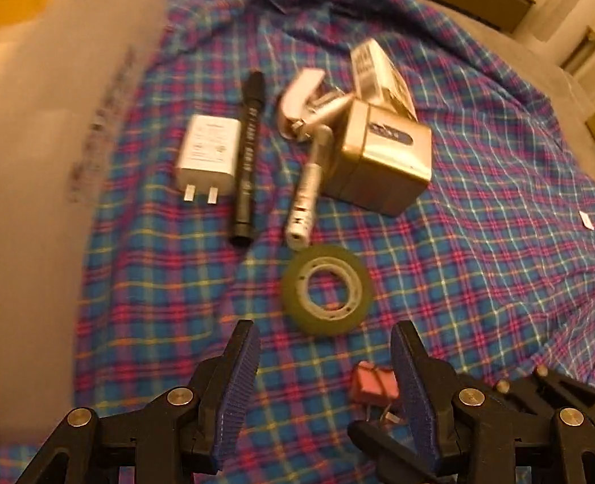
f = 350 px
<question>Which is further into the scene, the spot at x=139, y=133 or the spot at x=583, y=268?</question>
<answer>the spot at x=583, y=268</answer>
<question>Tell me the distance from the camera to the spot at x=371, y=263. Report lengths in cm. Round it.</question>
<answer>20 centimetres</answer>
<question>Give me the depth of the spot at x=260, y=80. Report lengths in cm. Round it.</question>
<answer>23 centimetres</answer>
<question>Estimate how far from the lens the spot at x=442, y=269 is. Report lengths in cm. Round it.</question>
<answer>20 centimetres</answer>
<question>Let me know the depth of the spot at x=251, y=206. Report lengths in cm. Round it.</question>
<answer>19 centimetres</answer>
